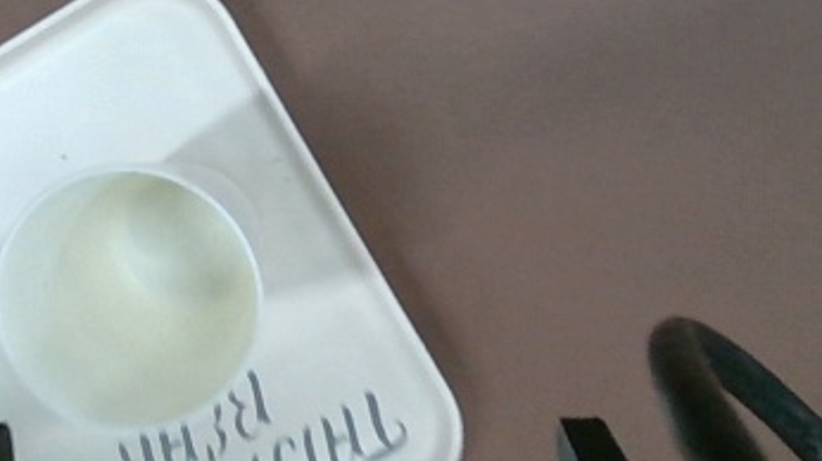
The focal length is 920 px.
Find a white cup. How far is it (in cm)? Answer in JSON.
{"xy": [127, 272], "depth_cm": 34.0}
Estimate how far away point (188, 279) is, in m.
0.34
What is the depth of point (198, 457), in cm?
34.4
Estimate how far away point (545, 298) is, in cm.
33.9
